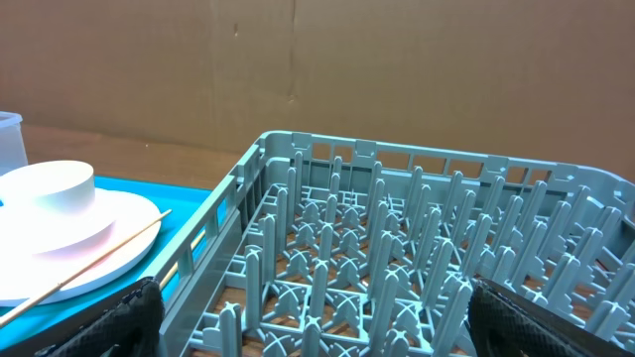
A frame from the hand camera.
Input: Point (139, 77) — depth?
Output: Approximately 626 millimetres
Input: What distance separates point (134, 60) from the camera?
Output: Approximately 613 millimetres
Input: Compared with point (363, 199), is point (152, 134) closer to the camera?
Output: Nope
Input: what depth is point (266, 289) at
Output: Approximately 315 millimetres
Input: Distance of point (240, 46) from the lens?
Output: Approximately 563 millimetres
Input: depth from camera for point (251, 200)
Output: Approximately 416 millimetres
